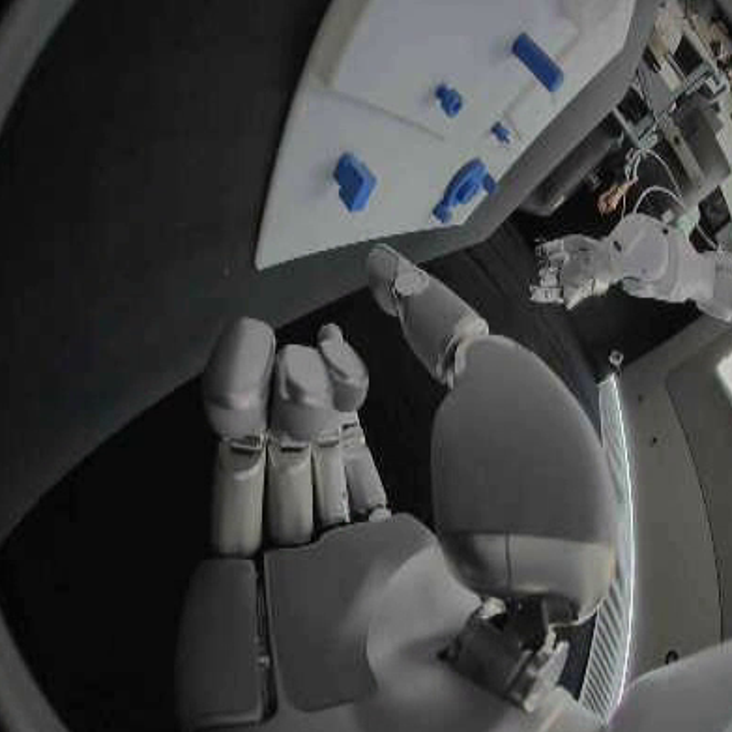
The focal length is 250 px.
Guess how far the spot at pixel (221, 206) is from the lens. Use centimetres. Answer in a sentence.
The estimated depth of the spot at pixel (221, 206) from the camera is 12.4 centimeters.
What's the distance from my viewpoint to the spot at pixel (206, 334), in centimetres? Answer in a sentence.
In camera coordinates, the spot at pixel (206, 334) has a depth of 20.4 centimeters.
Which of these is closer to the viewer: the spot at pixel (270, 107) or the spot at pixel (493, 160)? Answer in a sentence.
Out of the spot at pixel (270, 107) and the spot at pixel (493, 160), closest to the camera is the spot at pixel (270, 107).
I'd like to know the distance between the spot at pixel (221, 206) and the spot at pixel (285, 122). Use centimetres. Answer in a sentence.
In the real scene, the spot at pixel (221, 206) and the spot at pixel (285, 122) are separated by 5.2 centimeters, point to point.
Please compute the straight-line distance between the spot at pixel (424, 161) and the spot at pixel (206, 334). Use centimetres. Answer in a sentence.
The distance separating the spot at pixel (424, 161) and the spot at pixel (206, 334) is roughly 23.0 centimeters.
Does the spot at pixel (298, 195) sit beyond the 20 centimeters mark from the camera? Write 1 for yes and 0 for no.
0
